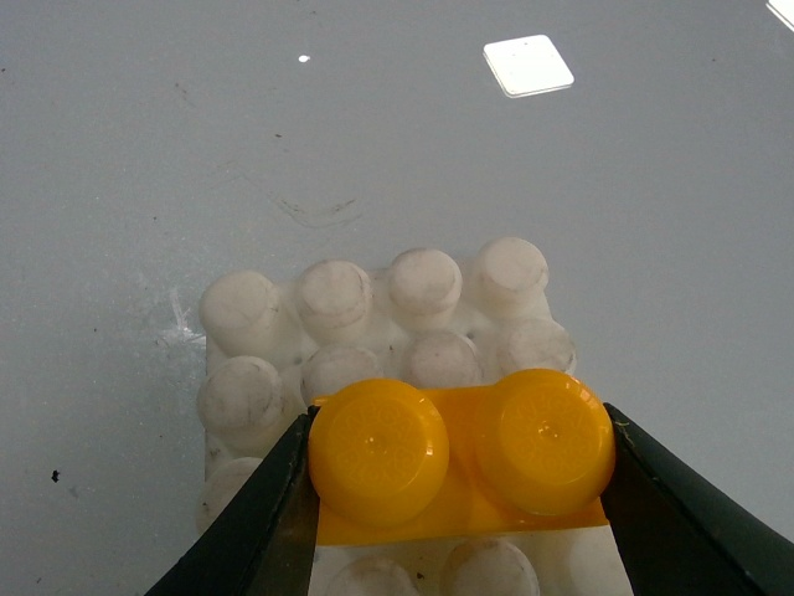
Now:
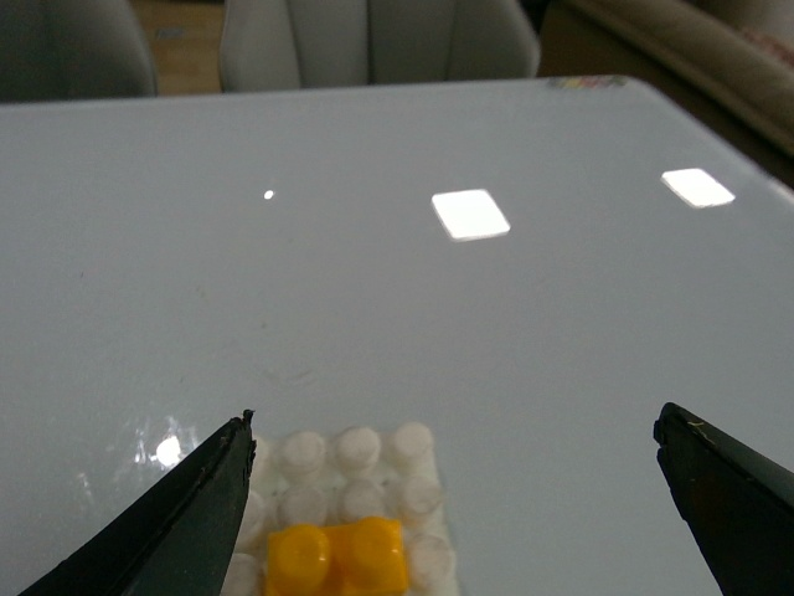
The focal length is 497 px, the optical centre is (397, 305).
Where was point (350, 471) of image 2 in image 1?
[416, 318]
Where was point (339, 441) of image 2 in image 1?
[393, 272]
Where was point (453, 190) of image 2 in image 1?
out of view
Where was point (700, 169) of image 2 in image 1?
out of view
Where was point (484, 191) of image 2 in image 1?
out of view
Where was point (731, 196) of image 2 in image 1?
out of view
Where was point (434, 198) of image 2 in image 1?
out of view
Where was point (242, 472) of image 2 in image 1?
on the gripper
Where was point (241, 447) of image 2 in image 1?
on the gripper
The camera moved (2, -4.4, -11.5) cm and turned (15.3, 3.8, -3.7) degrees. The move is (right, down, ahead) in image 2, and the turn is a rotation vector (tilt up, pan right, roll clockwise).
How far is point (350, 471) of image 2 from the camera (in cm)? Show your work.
Match in image 1: (416, 318)
Lens distortion: small
With the camera's turn undone = (416, 318) rotated by (-15.3, -3.8, 3.7) degrees = (378, 455)
Shift in x = 378 − 350 = 28 px
Pixels from centre = 378 − 397 = -19 px
Depth = (focal length × move right − pixels from centre × move ahead) / shift = (497 × 2 − (-19) × (-11.5)) / 28 = (994 − 218.5) / 28 = 775.5 / 28 = 27.7 cm
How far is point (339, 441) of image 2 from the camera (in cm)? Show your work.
Match in image 1: (393, 272)
Lens distortion: small
With the camera's turn undone = (393, 272) rotated by (-15.3, -3.8, 3.7) degrees = (357, 405)
Shift in y = 405 − 441 = -36 px
Pixels from centre = 405 − 305 = 100 px
Depth = (focal length × move down − pixels from centre × move ahead) / shift = (497 × (-4.4) − 100 × (-11.5)) / (-36) = (-2186.8 − (-1150)) / (-36) = -1036.8 / (-36) = 28.8 cm
